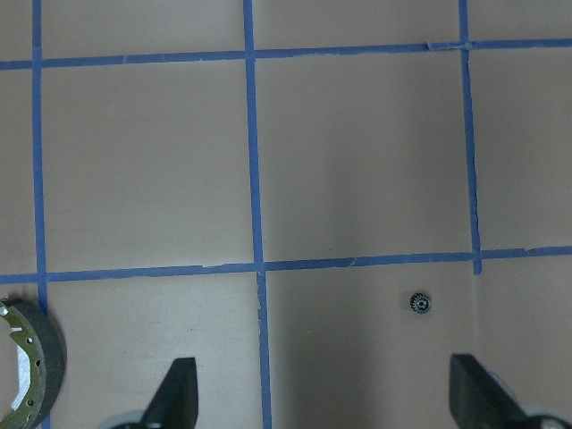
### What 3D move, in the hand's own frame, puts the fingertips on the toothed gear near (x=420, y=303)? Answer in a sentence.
In the tool frame, the offset from the fingertips to the toothed gear near (x=420, y=303) is 5.2 in to the right, 2.9 in down and 11.6 in forward.

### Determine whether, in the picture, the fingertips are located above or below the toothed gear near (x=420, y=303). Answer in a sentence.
The fingertips appear below the toothed gear near (x=420, y=303) in the picture.

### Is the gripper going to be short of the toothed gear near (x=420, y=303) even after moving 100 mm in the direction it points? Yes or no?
Yes.

